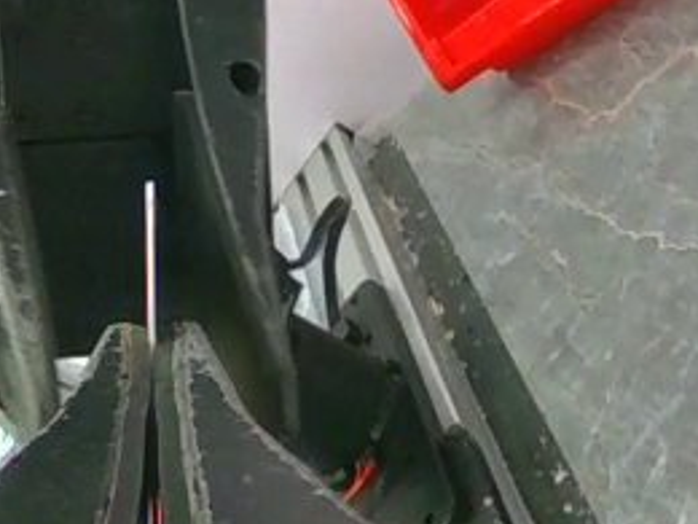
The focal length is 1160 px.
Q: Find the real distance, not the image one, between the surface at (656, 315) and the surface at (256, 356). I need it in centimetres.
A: 27.6
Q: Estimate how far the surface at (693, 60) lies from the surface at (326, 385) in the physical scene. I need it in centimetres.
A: 21.1
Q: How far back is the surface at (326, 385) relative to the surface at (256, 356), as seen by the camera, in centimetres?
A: 33.1
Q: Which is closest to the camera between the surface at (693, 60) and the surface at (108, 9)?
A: surface at (108, 9)
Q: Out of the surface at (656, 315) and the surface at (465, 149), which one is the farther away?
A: surface at (465, 149)
